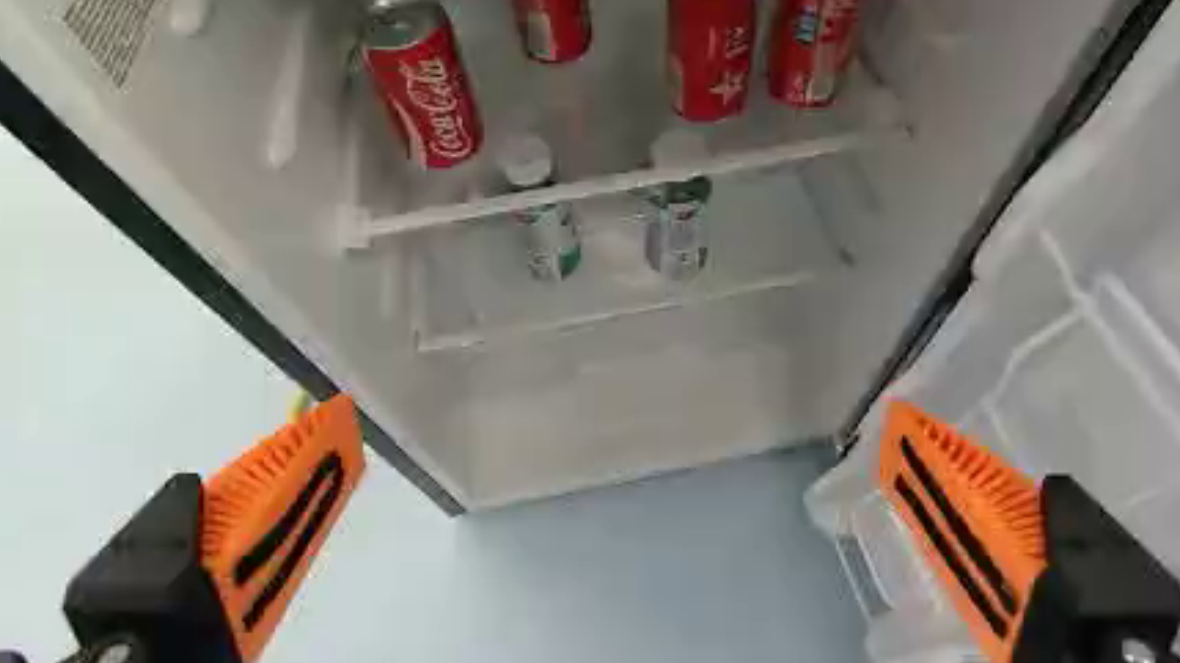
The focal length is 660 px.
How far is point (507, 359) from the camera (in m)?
0.771
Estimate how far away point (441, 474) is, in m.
0.606
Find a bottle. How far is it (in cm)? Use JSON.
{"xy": [554, 246], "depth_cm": 56.3}
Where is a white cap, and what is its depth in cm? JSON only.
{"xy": [523, 158], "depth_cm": 50.4}
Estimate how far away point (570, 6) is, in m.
0.475
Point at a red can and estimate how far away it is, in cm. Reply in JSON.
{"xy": [408, 48], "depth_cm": 37.8}
